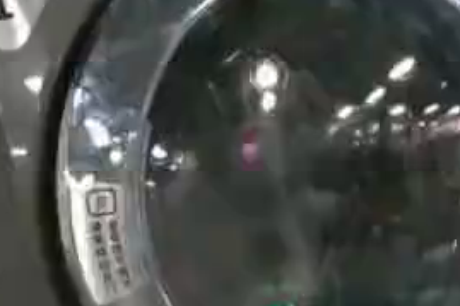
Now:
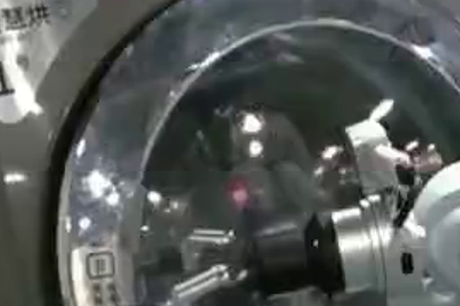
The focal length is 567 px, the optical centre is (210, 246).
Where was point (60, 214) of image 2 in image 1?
[59, 156]
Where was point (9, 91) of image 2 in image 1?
[8, 15]
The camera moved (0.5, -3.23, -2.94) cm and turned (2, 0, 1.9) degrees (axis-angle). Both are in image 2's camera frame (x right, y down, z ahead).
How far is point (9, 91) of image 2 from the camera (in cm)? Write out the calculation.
In image 1: (8, 15)
Lens distortion: small
Corrected for the turn = (8, 15) rotated by (-2, 0, -1.9) degrees = (4, 44)
Shift in y = 44 - 91 = -47 px
Pixels from centre = 44 - 246 = -202 px
Depth = (focal length * move down - pixels from centre * move ahead) / shift = (567 * (-3.23) - (-202) * (-2.94)) / (-47) = (-1831.41 - 593.88) / (-47) = -2425.29 / (-47) = 51.6 cm
